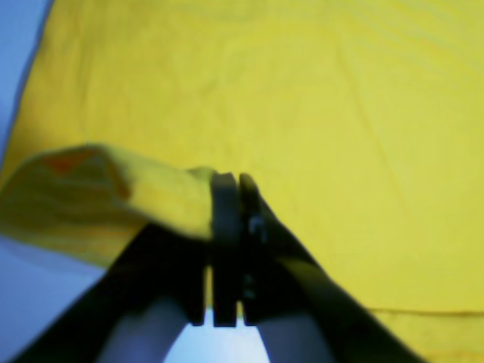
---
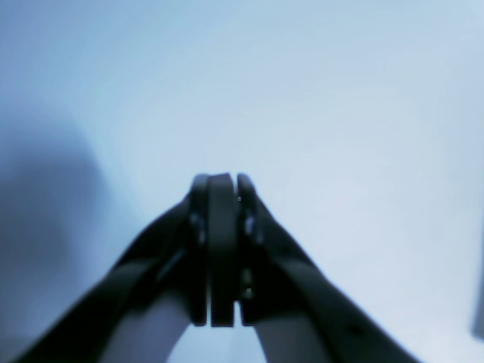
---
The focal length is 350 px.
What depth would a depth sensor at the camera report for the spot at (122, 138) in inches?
8.5 inches
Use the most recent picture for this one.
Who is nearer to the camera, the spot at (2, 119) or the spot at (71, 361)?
the spot at (71, 361)
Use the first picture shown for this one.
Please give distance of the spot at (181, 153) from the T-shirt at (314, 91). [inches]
4.6 inches
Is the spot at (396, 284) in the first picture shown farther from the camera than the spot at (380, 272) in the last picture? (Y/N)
Y
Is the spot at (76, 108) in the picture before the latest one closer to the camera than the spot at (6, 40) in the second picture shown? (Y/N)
Y
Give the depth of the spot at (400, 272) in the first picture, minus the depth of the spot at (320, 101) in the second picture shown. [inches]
2.0 inches
